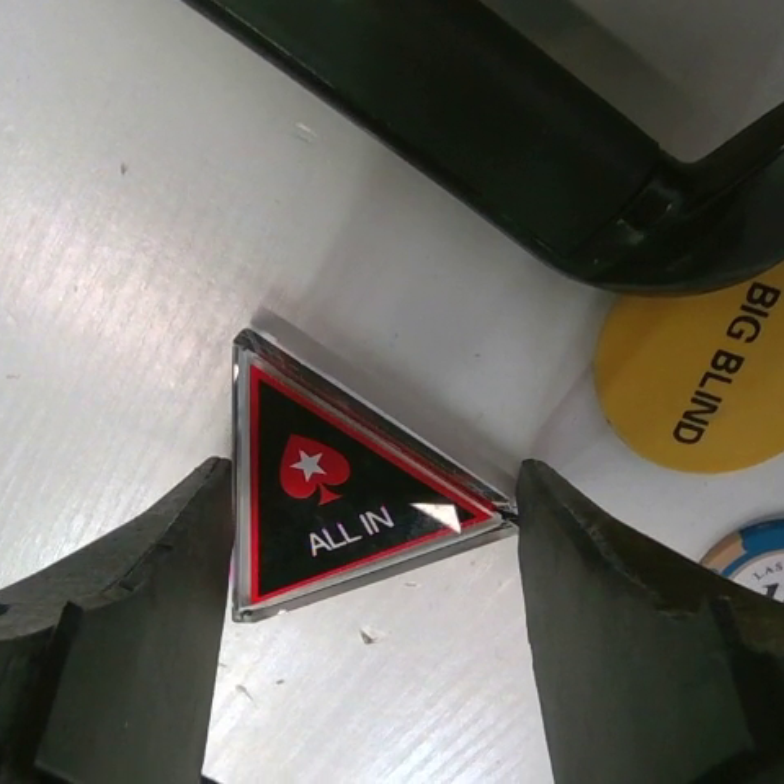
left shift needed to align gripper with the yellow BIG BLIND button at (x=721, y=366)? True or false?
False
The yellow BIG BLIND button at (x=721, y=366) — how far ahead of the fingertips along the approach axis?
Approximately 0.9 cm.
